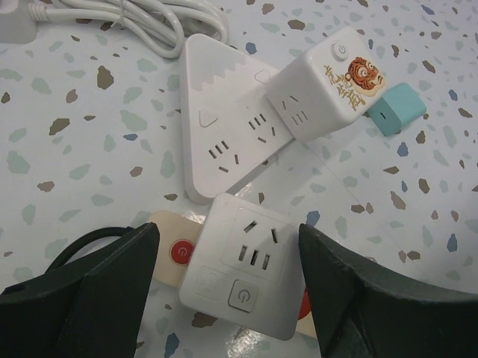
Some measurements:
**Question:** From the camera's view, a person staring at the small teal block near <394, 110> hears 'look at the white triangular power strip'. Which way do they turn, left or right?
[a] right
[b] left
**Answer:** b

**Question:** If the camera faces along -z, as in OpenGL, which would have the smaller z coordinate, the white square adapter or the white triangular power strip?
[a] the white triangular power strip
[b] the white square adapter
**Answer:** a

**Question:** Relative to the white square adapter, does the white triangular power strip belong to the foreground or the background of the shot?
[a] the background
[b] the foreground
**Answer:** a

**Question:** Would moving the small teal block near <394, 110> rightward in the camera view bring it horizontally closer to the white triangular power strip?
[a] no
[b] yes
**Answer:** a

